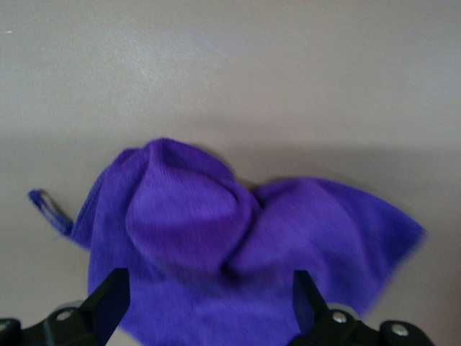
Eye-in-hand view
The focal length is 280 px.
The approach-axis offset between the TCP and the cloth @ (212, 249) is 14 mm.
